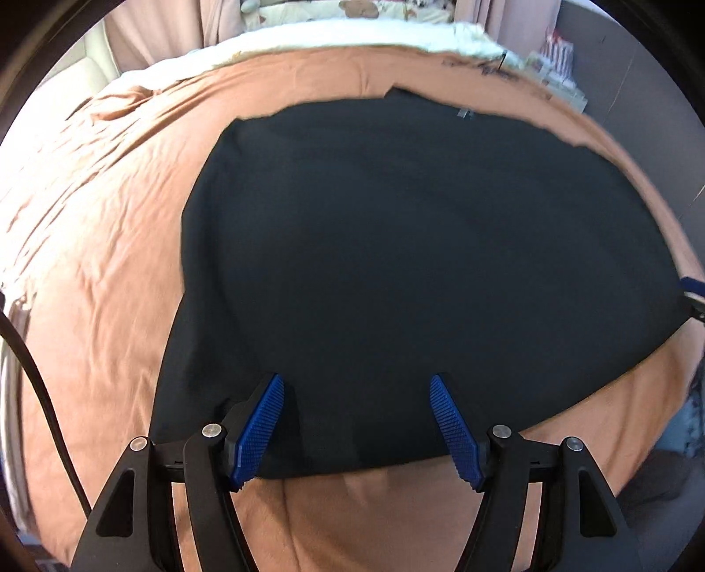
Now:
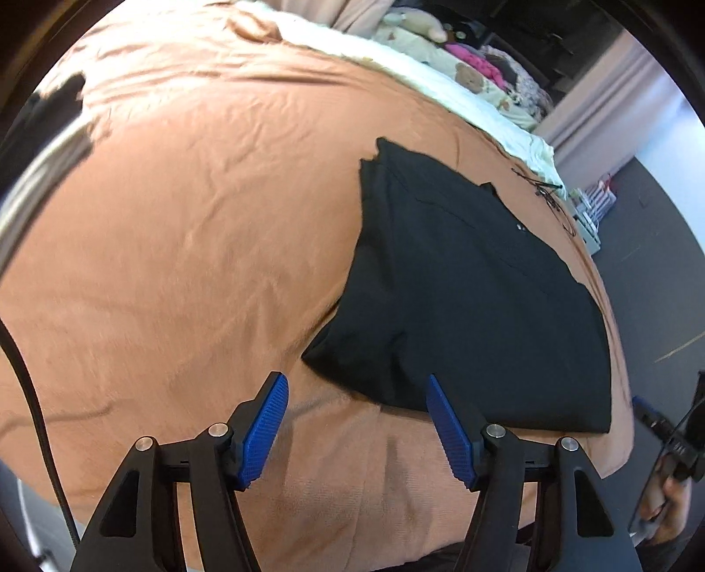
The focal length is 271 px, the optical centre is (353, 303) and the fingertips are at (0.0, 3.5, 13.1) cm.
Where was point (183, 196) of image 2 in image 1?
[80, 327]
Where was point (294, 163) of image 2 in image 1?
[153, 222]
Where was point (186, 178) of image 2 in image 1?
[78, 307]
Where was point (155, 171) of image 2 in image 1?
[61, 313]
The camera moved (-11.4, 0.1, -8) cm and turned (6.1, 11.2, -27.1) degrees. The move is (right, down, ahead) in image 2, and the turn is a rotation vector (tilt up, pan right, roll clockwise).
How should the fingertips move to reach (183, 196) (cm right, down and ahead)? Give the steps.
Same point in image 1: (80, 327)
Lens distortion: too large to triangulate
Depth by eye ~ 18.2 cm
Right of the camera ~ -14.3 cm
Down from the camera ~ -9.0 cm
From the fingertips = (right, down, depth) - fingertips = (-14.3, -9.0, 18.2) - (0.0, 3.5, 13.1) = (-14.3, -12.5, 5.1) cm
If I closed now, would that point be between the fingertips? no
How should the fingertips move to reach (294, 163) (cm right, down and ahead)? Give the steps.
Same point in image 1: (153, 222)
Lens distortion: too large to triangulate
Depth by eye ~ 25.7 cm
Right of the camera ~ -6.3 cm
Down from the camera ~ -15.1 cm
From the fingertips = (right, down, depth) - fingertips = (-6.3, -15.1, 25.7) - (0.0, 3.5, 13.1) = (-6.3, -18.6, 12.6) cm
If I closed now, would that point be between the fingertips? no
